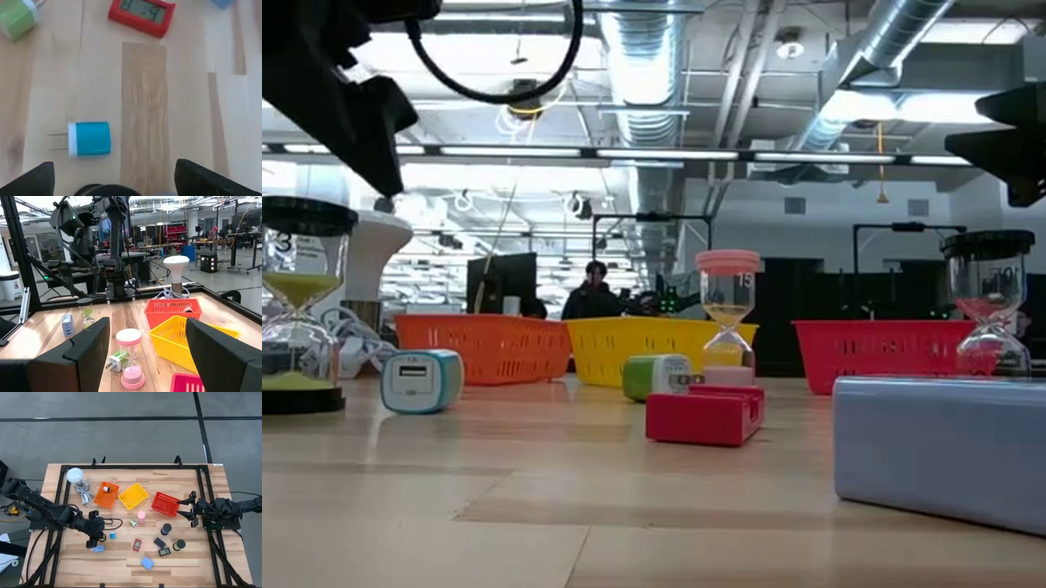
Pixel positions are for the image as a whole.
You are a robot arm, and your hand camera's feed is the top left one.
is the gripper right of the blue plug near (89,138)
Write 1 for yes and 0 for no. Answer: 1
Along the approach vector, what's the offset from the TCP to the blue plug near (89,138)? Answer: I'd say 92 mm.
